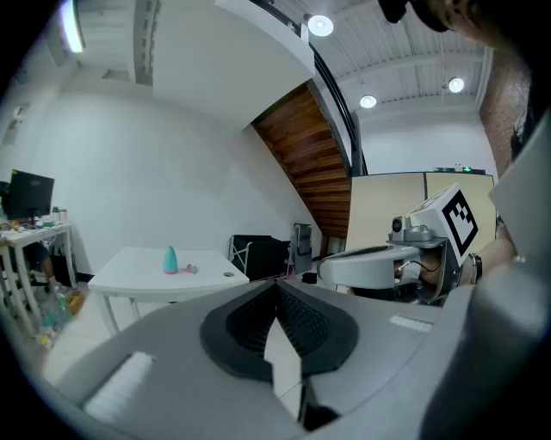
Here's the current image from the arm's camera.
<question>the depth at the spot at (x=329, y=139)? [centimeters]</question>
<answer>157.1 cm</answer>
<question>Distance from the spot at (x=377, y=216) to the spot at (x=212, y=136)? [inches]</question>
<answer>89.5 in</answer>
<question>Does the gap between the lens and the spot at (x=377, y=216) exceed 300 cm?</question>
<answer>nope</answer>
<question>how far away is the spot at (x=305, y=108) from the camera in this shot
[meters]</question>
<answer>1.337 m</answer>
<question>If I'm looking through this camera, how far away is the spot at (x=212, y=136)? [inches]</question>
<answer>58.6 in</answer>
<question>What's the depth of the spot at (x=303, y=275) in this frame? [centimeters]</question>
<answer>212.7 cm</answer>
